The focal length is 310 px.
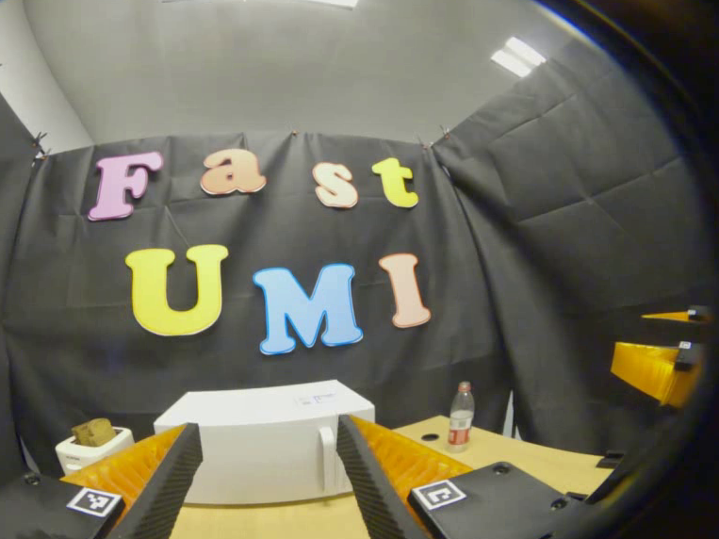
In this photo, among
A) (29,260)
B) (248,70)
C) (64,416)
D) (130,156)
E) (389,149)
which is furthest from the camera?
(248,70)

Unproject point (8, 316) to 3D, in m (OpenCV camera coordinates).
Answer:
(-1.108, 0.156, 0.447)

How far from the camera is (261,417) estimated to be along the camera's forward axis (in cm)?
47.7

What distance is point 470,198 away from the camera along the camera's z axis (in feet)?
4.648

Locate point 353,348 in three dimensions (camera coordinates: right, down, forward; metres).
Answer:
(-0.010, 0.307, 1.018)

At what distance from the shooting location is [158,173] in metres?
0.987

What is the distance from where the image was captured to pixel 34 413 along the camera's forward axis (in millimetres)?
415

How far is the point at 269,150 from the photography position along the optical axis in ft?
4.063

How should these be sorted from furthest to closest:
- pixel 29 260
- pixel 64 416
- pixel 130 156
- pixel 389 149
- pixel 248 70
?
pixel 248 70, pixel 389 149, pixel 130 156, pixel 29 260, pixel 64 416

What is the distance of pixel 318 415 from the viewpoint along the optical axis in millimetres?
498

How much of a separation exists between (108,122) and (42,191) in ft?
5.822

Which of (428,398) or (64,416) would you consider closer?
(64,416)

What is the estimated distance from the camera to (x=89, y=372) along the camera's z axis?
1.935 ft

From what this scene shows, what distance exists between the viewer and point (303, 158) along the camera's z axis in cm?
127.5

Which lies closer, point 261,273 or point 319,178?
point 261,273

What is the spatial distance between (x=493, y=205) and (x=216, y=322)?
1274mm

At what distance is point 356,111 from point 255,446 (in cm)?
270.7

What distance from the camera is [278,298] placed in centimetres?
97.1

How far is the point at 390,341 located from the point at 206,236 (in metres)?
0.795

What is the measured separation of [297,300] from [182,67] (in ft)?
7.323

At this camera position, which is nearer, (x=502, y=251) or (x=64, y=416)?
(x=64, y=416)

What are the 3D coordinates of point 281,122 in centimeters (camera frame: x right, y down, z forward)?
(-59.3, -152.9, 237.0)

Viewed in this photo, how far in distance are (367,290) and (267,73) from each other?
2.125 meters
